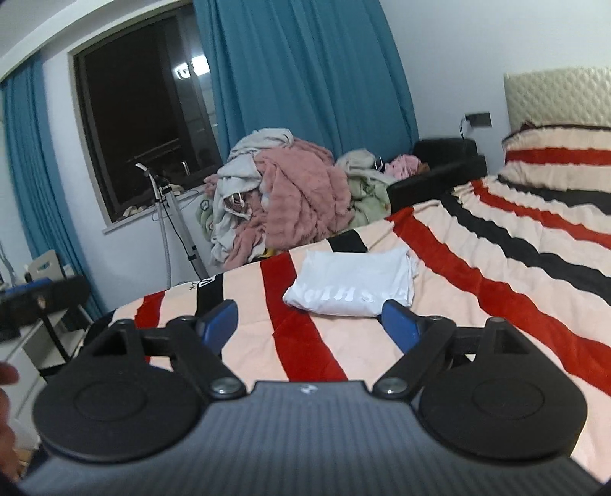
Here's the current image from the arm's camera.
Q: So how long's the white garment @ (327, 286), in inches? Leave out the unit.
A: 10.1
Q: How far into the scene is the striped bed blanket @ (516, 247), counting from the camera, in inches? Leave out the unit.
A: 21.8
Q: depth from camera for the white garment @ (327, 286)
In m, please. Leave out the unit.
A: 0.577
